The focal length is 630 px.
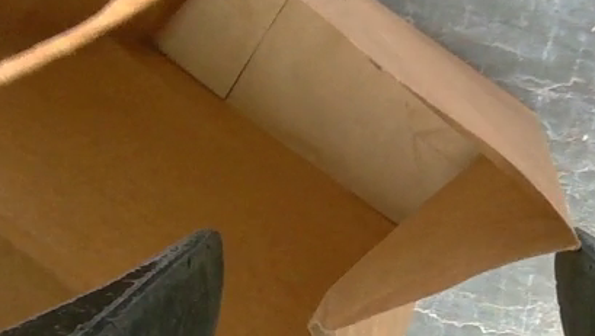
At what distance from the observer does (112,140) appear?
304 millimetres

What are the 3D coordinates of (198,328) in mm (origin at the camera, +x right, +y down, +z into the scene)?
(-20, 33, 135)

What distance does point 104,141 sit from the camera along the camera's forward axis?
0.30m

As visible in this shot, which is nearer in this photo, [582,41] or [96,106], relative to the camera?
[96,106]

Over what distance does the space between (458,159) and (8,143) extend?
26.5 cm

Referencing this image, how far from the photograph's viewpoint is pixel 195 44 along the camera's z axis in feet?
1.49

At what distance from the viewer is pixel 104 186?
0.868 ft

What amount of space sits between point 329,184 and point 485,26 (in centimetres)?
14.8

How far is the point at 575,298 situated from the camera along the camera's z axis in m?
0.13

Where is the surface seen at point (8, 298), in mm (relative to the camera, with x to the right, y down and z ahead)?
(-78, 36, 187)

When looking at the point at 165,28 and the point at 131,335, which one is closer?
the point at 131,335

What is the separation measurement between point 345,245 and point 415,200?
0.298 feet

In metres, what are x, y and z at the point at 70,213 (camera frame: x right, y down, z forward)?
(-0.079, 0.016, 0.238)

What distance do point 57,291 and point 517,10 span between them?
0.32 metres

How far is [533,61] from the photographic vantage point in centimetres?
39.8

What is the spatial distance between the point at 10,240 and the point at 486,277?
0.31 metres

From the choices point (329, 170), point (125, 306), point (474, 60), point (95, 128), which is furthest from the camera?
point (329, 170)

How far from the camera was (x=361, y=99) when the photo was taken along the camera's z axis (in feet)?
1.39

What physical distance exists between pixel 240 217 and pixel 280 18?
17.8cm

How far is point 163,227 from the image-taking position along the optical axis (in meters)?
0.26

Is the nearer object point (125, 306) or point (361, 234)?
point (125, 306)

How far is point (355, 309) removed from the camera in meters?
0.15

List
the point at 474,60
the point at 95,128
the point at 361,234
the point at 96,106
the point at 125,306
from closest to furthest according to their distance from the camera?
the point at 125,306 < the point at 95,128 < the point at 96,106 < the point at 361,234 < the point at 474,60
